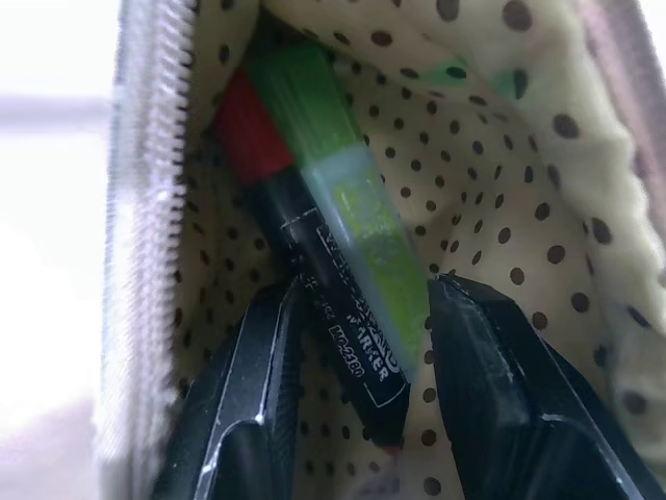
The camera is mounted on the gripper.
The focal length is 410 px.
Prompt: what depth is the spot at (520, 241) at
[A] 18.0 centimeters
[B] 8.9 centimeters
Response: [B] 8.9 centimeters

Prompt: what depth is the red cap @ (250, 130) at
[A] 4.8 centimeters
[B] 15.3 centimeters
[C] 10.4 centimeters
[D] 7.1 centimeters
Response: [C] 10.4 centimeters

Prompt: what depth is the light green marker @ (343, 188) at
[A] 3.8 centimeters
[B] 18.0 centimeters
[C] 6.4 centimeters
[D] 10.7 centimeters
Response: [D] 10.7 centimeters

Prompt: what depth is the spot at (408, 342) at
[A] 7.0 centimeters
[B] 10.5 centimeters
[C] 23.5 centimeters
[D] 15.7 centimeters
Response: [B] 10.5 centimeters

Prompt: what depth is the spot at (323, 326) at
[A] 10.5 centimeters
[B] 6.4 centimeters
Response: [A] 10.5 centimeters

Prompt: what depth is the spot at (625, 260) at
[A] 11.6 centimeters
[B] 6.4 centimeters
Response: [B] 6.4 centimeters

